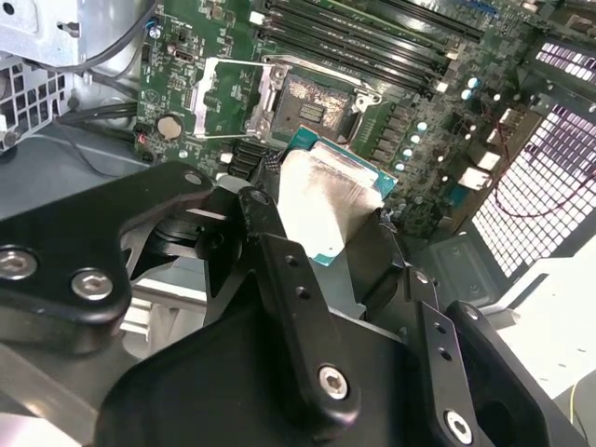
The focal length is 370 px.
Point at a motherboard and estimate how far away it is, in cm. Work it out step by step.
Location: (408, 83)
Edges: (138, 118), (521, 118)
Size in pixels = 521 - 138 = 383 px
Actual size ≈ 32.0 cm
Depth = focal length × actual size / size in pixels = 370 × 32.0 / 383 = 30.9 cm
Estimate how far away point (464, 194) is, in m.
0.34
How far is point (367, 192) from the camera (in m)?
0.14
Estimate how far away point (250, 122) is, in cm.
31.1
